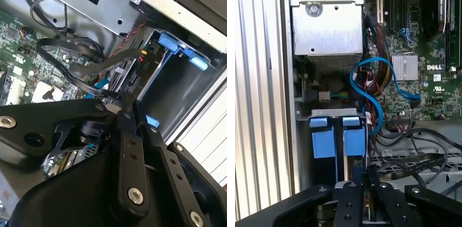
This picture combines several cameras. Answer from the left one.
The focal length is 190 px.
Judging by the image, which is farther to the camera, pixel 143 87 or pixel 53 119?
pixel 143 87

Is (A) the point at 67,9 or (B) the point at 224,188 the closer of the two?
(A) the point at 67,9

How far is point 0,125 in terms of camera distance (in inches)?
2.75

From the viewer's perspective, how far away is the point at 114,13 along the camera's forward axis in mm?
197

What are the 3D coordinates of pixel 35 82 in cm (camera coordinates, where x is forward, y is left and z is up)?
(32.3, 13.3, 5.3)

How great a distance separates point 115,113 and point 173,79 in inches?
5.88

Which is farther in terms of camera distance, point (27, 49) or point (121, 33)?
point (27, 49)

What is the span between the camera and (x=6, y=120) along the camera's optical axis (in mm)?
73

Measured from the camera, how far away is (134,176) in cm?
7.4

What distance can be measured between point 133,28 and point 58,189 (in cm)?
18.6

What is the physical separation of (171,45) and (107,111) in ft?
0.266

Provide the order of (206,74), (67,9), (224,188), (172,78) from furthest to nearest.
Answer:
(224,188) > (67,9) > (172,78) > (206,74)

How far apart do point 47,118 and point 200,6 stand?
12.9 cm

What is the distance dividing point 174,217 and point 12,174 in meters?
0.060

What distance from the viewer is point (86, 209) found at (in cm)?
6.2

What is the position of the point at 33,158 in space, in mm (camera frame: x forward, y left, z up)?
(68, 28, -16)

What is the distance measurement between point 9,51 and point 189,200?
33.1cm

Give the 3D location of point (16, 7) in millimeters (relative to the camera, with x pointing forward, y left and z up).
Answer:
(285, 145, 159)

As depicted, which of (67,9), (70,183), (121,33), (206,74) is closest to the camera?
(70,183)

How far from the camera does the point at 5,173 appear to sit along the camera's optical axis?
66 mm

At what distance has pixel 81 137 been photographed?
0.109 metres

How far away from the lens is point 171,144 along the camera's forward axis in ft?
0.386

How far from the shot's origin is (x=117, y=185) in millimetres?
67
